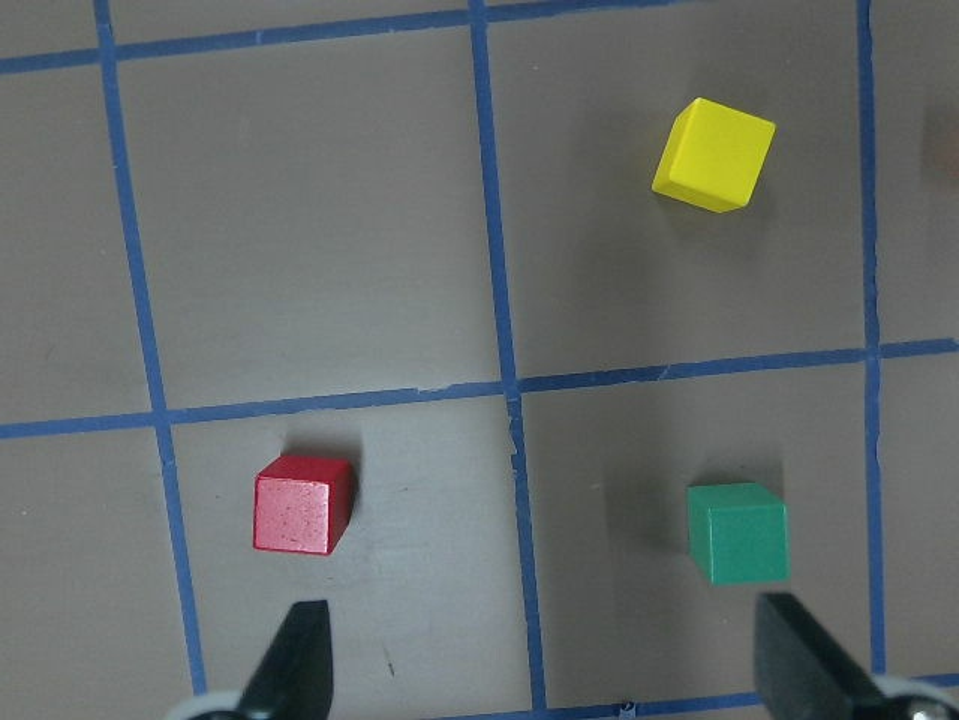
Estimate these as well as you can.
In a mirror-image copy of the picture, is the red block located at (x=304, y=494) farther right than the green block located at (x=737, y=521)?

yes

Suppose a toy car drives from the red block located at (x=304, y=494) straight to the photo's right side. Does it have to cross the middle of the photo?

yes

